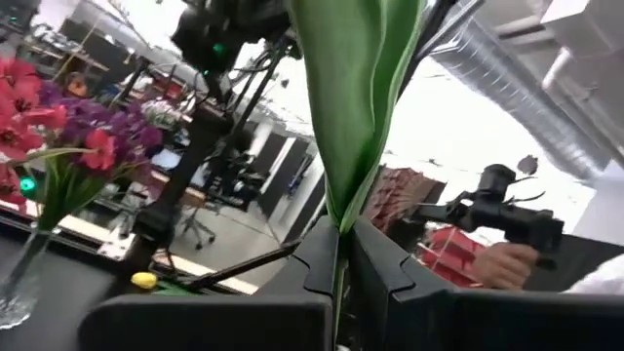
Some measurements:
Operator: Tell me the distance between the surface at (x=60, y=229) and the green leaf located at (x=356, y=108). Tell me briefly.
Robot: ~0.85 m
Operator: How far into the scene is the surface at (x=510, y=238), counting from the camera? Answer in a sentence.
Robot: The depth is 0.62 m.
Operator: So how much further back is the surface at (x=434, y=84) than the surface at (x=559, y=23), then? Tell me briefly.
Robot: 1.84 m more distance.
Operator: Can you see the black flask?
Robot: No
